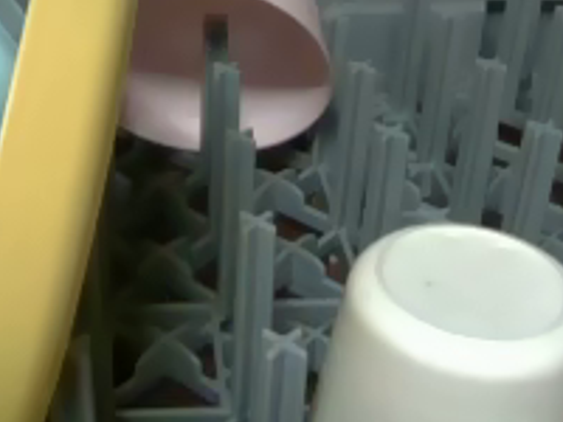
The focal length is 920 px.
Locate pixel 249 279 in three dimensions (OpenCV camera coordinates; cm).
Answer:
(-1.1, 2.1, 27.9)

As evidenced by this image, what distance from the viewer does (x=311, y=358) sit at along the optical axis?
1.101 feet

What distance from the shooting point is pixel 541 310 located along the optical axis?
0.724 feet

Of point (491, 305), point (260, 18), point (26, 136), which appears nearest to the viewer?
point (26, 136)

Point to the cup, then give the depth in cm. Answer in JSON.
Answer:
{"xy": [443, 414], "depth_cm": 21.3}

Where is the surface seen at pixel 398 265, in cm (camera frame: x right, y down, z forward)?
(2.8, 1.3, 23.2)

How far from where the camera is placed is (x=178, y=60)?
0.428 metres

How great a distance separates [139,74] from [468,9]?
197 mm

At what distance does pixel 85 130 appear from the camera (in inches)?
7.11

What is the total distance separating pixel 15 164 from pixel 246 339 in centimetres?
13.5

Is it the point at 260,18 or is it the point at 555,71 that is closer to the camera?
the point at 260,18

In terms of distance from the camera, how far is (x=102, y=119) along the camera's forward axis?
184 millimetres

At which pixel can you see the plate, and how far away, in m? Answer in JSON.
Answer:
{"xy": [35, 175], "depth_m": 0.177}

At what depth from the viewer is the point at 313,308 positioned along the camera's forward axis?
0.362 meters

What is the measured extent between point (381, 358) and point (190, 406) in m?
0.123

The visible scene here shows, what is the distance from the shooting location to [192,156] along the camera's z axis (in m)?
0.450

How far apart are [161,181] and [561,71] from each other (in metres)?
0.240

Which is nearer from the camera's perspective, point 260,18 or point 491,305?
point 491,305

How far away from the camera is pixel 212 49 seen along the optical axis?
0.385 metres
